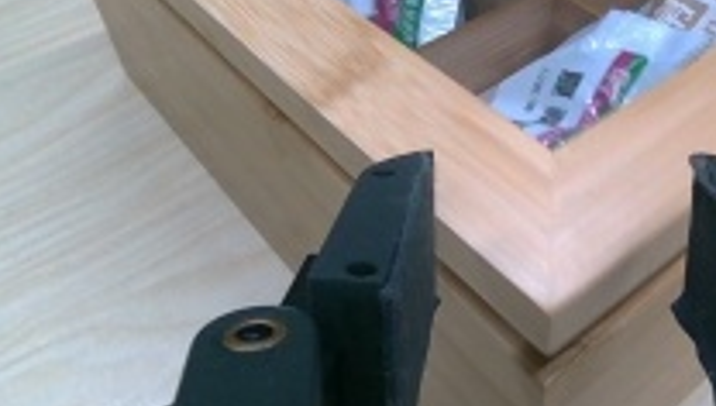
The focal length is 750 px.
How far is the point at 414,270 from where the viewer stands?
0.283ft

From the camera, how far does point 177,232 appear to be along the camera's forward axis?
0.248m

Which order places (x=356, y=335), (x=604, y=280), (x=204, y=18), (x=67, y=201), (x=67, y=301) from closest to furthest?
(x=356, y=335) → (x=604, y=280) → (x=204, y=18) → (x=67, y=301) → (x=67, y=201)

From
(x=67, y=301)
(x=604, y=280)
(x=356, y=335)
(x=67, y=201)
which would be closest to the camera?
(x=356, y=335)

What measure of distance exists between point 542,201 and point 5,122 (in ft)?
0.783

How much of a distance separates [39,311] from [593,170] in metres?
0.177

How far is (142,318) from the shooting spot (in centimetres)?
22.8

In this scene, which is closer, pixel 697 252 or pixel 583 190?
pixel 697 252

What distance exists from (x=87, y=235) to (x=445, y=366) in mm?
144

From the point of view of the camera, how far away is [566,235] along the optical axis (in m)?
0.111

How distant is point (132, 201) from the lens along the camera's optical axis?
26.0cm

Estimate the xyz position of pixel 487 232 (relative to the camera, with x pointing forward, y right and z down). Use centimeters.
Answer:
(11.4, 2.0, 0.5)

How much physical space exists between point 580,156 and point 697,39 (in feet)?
0.183

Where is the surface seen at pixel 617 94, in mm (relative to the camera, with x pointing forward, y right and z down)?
(154, 56, -23)

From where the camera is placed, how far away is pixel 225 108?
0.656 ft

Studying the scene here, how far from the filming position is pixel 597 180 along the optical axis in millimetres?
117

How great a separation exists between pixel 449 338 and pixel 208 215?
0.129 meters

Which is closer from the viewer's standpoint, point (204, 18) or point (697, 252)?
point (697, 252)

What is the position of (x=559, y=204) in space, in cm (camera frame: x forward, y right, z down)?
(11.5, 3.2, 0.0)

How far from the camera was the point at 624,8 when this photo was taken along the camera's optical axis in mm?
203

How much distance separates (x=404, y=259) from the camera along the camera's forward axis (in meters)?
0.081

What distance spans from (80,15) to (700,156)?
11.89 inches

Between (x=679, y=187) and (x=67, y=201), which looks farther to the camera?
(x=67, y=201)
